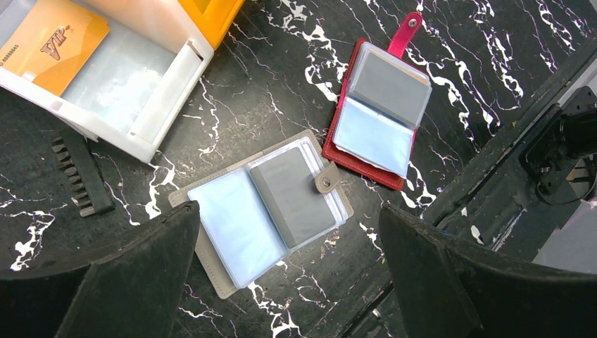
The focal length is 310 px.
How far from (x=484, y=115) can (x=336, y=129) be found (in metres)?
0.233

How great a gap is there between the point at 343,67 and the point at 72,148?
11.24 inches

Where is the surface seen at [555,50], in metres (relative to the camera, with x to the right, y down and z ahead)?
(0.416, -0.192, 0.476)

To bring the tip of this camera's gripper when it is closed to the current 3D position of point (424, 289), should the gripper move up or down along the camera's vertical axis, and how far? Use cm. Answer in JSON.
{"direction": "down", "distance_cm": 2.1}

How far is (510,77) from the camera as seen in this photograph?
0.436 metres

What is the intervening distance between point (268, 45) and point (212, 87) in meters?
0.080

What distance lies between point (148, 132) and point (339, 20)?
0.848ft

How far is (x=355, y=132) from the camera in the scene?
1.076 feet

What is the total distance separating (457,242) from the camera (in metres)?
0.094

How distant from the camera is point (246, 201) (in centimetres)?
28.3

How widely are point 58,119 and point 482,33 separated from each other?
1.737 ft

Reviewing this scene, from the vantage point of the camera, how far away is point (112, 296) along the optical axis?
7.8 cm

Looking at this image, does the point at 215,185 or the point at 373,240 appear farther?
the point at 373,240

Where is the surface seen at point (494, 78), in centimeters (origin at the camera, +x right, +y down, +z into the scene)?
(28.5, -13.2, 42.6)

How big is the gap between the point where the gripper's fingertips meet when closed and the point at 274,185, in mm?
143

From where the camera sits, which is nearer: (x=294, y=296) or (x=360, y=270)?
(x=294, y=296)

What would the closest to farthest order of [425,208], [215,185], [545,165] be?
1. [215,185]
2. [425,208]
3. [545,165]

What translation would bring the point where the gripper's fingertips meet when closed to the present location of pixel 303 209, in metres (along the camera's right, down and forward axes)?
(0.013, 0.018, 0.145)

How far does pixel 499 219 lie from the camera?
0.393m

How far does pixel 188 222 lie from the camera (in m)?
0.133

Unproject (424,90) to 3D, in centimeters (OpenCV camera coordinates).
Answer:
(15.4, -9.5, 35.5)

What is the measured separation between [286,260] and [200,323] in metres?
0.095

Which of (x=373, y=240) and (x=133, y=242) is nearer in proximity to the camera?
(x=133, y=242)

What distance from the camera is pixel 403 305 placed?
117mm

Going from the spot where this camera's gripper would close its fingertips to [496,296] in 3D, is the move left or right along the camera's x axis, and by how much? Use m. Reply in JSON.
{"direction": "right", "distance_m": 0.046}

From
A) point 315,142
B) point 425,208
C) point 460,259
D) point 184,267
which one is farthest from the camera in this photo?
point 425,208

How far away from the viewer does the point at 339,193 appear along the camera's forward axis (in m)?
0.322
